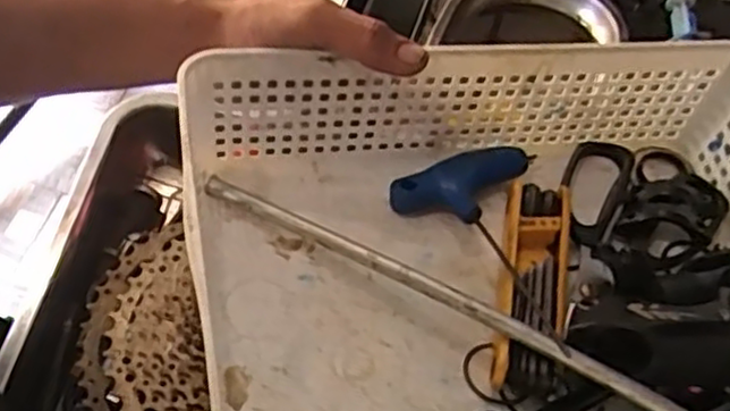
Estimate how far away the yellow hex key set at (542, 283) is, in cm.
40.7
